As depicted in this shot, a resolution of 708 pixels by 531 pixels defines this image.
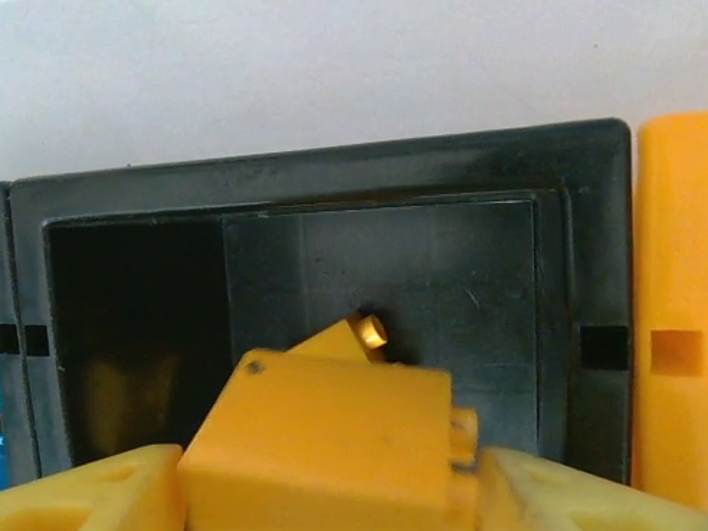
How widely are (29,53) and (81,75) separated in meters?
0.025

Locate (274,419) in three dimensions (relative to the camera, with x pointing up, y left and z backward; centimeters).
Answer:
(-2.5, 1.3, -9.1)

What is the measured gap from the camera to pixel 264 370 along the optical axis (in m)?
0.101

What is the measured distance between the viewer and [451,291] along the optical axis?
170 mm

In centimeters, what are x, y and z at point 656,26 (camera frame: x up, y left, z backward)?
(6.2, -7.9, -15.2)

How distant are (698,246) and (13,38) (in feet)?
0.755

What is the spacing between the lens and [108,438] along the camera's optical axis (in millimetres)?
130

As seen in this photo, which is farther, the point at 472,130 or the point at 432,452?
the point at 472,130

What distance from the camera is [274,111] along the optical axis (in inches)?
7.13

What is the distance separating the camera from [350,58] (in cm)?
17.3

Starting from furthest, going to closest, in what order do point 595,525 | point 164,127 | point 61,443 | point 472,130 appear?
1. point 164,127
2. point 472,130
3. point 61,443
4. point 595,525

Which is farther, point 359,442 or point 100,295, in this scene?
point 100,295

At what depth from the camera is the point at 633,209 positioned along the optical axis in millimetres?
88

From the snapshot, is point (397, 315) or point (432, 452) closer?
point (432, 452)

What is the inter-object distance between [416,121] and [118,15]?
0.367 feet

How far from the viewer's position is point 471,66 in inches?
6.48

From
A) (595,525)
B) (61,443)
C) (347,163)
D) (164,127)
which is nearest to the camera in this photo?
(595,525)

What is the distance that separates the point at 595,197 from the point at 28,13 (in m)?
0.211

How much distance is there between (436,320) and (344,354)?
3.1 cm

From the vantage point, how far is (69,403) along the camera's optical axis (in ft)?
0.393

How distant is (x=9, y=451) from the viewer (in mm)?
126

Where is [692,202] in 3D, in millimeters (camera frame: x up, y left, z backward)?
(9, -48, -83)

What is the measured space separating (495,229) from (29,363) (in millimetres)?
125
